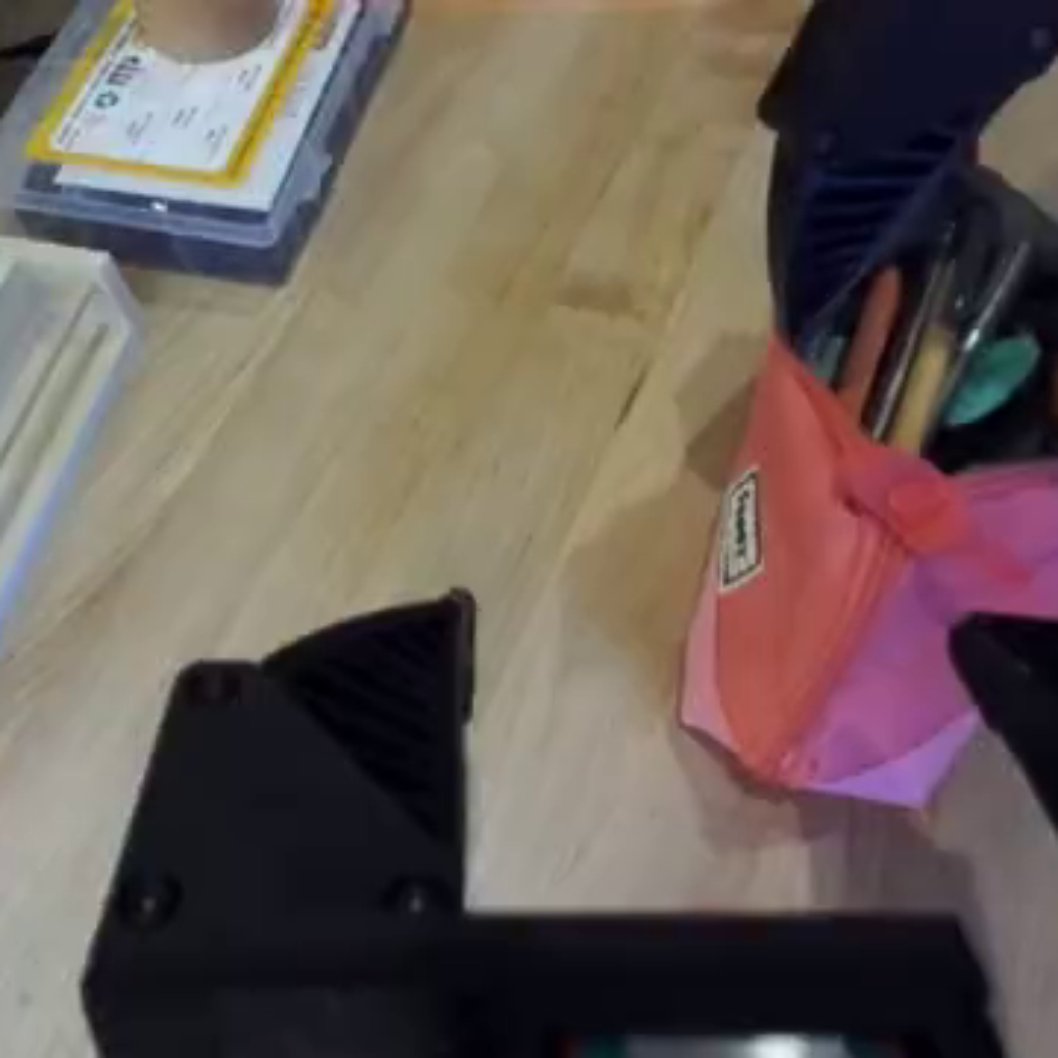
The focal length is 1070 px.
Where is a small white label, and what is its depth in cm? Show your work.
Position in the image: (742, 556)
Endpoints: (742, 477), (742, 583)
Span in pixels = 583 − 477 = 106 px
Physical span ≈ 3.4 cm
Distance from the camera = focal length × physical span ÷ span in pixels = 1070 × 3.4 ÷ 106 = 34.3 cm
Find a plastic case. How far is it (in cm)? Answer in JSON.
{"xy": [142, 221], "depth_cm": 41.7}
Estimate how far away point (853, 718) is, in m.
0.291
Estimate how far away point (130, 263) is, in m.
0.442
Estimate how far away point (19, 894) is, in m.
0.324
